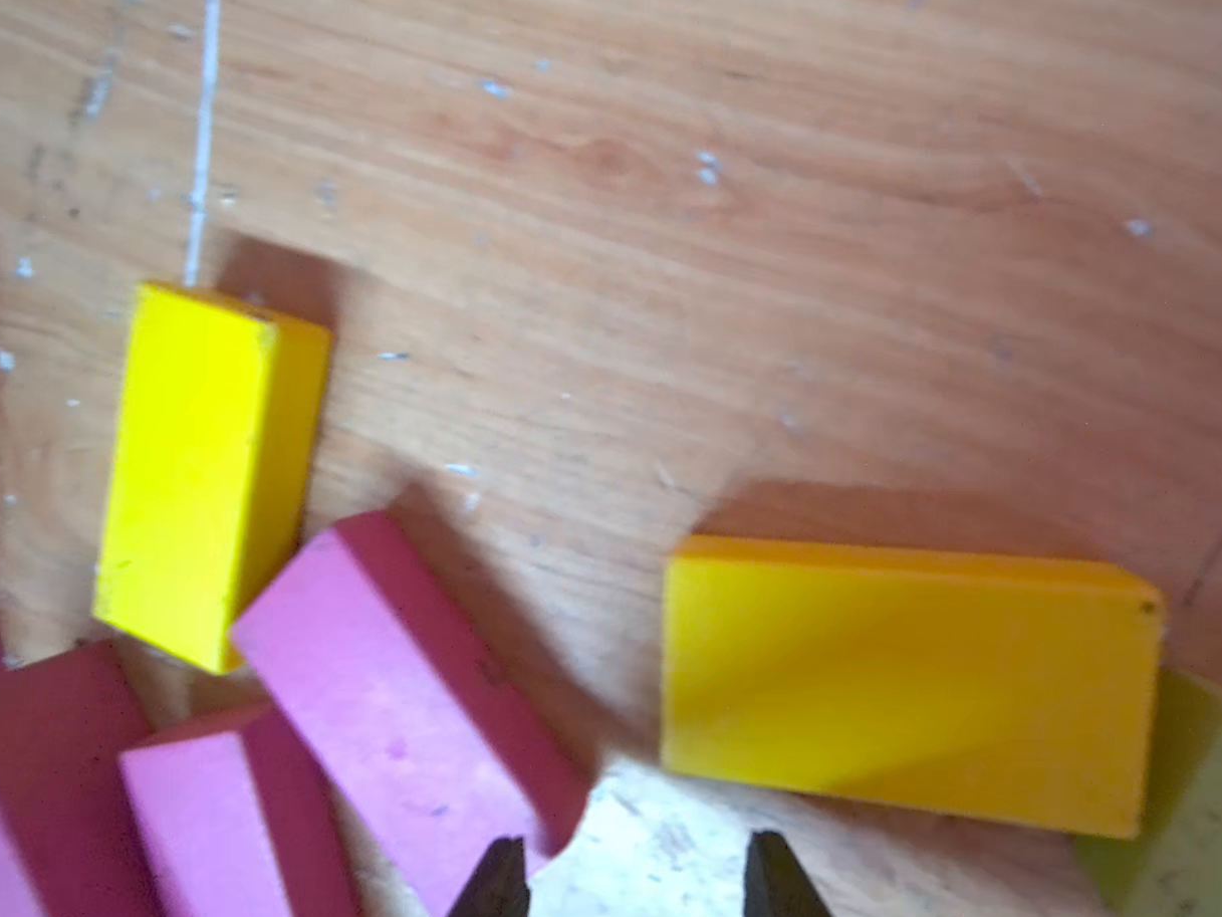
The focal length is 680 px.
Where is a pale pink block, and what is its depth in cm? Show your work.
Pixel: (448, 764)
Edge pixels: (329, 773), (491, 655)
Size in pixels = sqrt((491 - 329)^2 + (773 - 655)^2) = 200 px
Actual size: about 3.3 cm
Distance = focal length * actual size / size in pixels = 680 * 3.3 / 200 = 11.2 cm
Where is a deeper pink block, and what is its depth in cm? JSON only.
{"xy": [19, 747], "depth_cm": 12.4}
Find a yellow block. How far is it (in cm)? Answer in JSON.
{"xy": [896, 676], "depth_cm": 8.8}
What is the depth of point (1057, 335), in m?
0.09
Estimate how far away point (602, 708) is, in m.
0.12
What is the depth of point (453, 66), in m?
0.11
